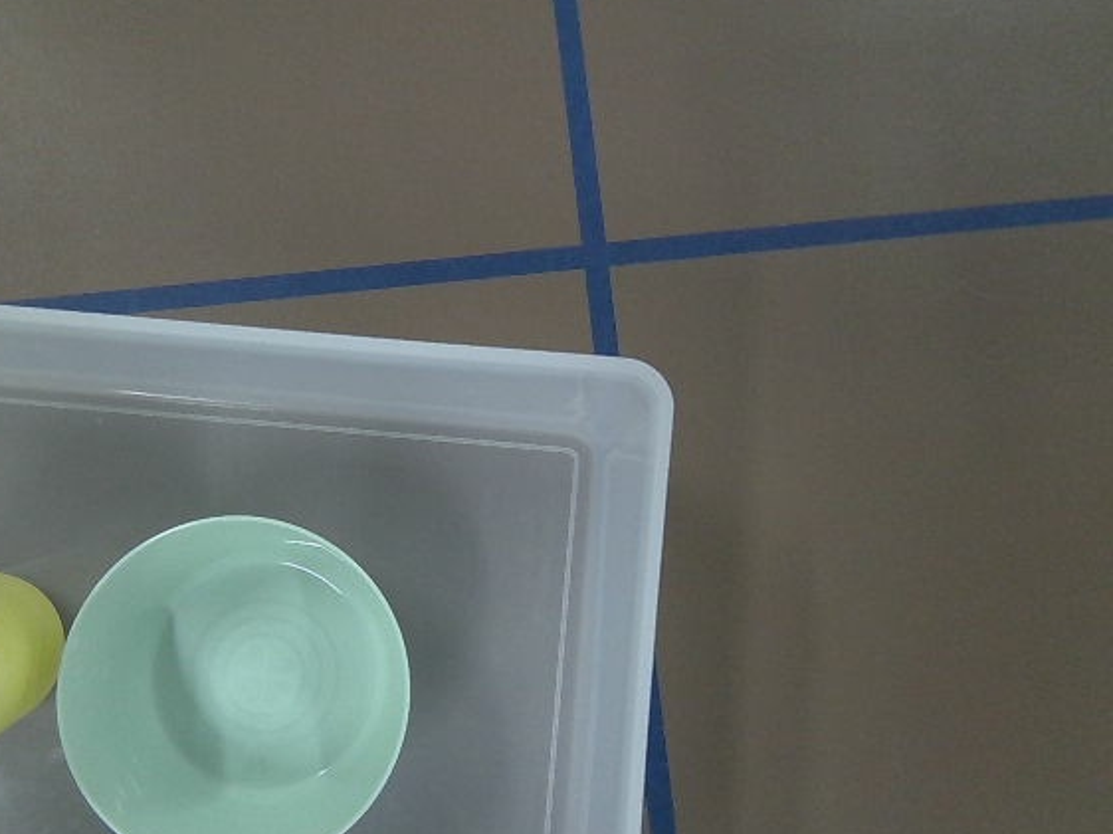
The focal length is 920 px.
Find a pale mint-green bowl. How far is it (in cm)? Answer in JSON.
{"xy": [234, 680], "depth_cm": 35.9}
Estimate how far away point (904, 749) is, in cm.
35.5
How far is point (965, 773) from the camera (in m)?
0.354
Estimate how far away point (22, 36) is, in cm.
38.4
